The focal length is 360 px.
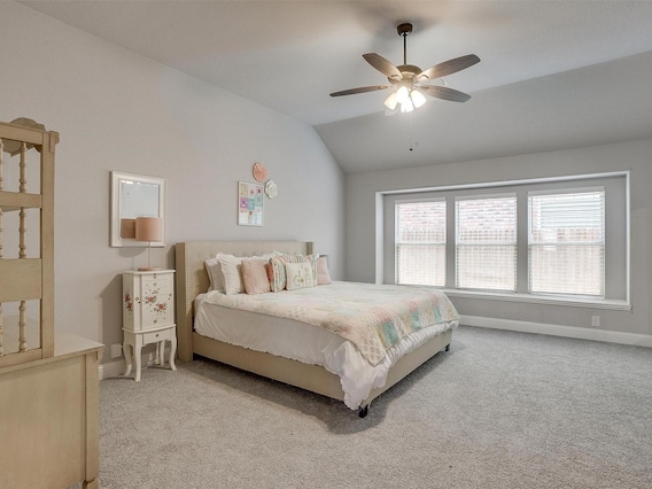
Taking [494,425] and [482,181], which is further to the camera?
[482,181]

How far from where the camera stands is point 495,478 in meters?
1.87

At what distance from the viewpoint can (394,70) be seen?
2.75 m

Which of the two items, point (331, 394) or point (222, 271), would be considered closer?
point (331, 394)

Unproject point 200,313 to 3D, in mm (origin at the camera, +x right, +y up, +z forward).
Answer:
(-1252, -692, 3623)

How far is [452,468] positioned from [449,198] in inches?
177

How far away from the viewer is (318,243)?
19.0 feet

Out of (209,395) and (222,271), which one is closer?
(209,395)

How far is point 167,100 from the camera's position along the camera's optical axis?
3.71 meters

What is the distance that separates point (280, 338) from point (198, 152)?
7.67ft

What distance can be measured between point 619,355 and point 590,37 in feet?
10.4

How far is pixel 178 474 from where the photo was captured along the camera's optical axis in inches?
74.7

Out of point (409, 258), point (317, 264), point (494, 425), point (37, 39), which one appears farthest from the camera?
point (409, 258)

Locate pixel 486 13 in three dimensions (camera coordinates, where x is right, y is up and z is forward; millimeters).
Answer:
(1219, 1760, 2768)

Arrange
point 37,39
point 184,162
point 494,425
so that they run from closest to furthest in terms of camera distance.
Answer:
1. point 494,425
2. point 37,39
3. point 184,162

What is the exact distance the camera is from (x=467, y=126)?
4754mm

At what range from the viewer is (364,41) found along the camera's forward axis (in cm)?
317

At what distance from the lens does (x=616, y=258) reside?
464 centimetres

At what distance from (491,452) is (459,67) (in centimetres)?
252

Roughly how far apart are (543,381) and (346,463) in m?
2.13

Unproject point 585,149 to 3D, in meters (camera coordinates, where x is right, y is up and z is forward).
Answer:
(3.23, 1.18, 4.52)

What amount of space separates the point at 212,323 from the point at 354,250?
133 inches

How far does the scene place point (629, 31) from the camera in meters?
2.97
